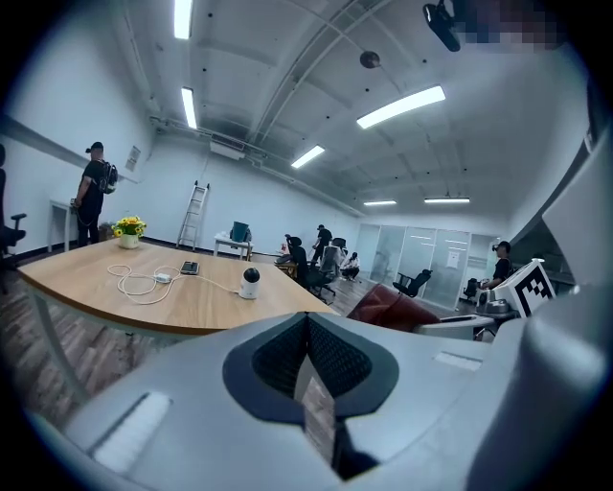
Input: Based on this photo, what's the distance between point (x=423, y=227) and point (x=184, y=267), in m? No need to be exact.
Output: 6.0 m
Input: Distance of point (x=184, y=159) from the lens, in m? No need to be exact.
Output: 3.0 m
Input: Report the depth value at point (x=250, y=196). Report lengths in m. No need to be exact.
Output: 4.1 m
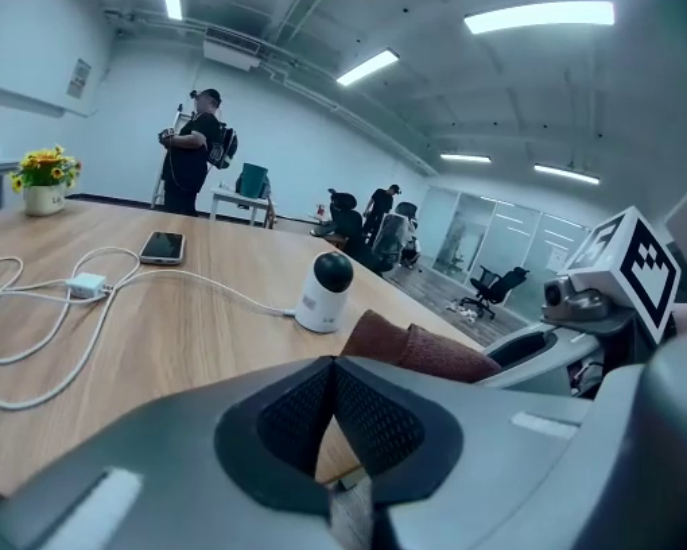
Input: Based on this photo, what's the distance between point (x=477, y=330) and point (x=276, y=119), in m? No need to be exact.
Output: 4.9 m
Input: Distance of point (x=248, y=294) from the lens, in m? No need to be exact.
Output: 0.3 m
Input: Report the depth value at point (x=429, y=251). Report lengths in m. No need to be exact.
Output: 5.7 m
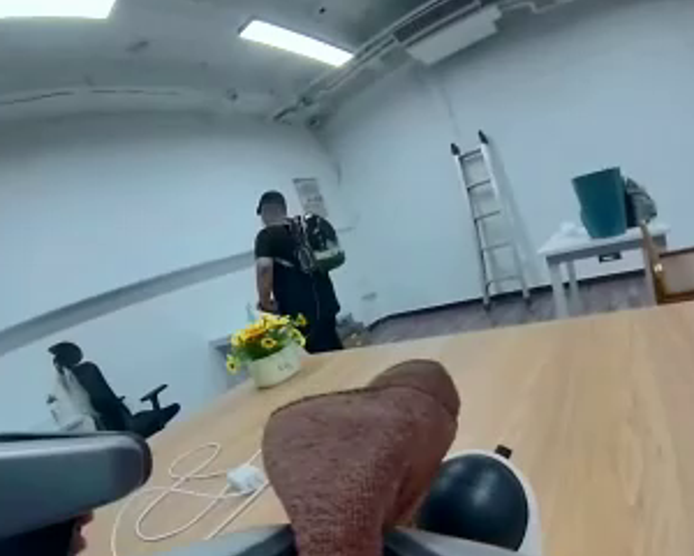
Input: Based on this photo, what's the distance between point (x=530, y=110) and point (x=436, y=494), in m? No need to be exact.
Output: 4.1 m
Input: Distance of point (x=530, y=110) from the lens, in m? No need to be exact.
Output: 3.3 m
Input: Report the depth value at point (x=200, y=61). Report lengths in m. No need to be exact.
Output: 3.0 m
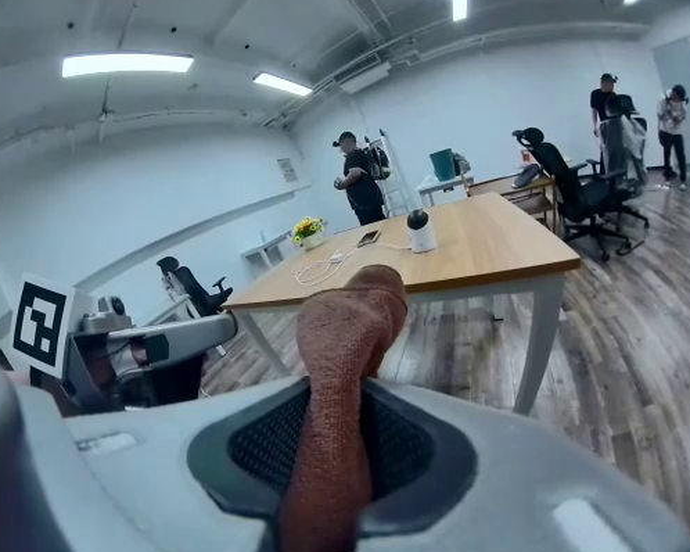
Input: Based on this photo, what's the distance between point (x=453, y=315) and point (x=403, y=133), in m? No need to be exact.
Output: 3.8 m
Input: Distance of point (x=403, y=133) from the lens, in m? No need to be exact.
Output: 3.5 m
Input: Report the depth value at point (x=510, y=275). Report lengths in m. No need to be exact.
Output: 0.3 m
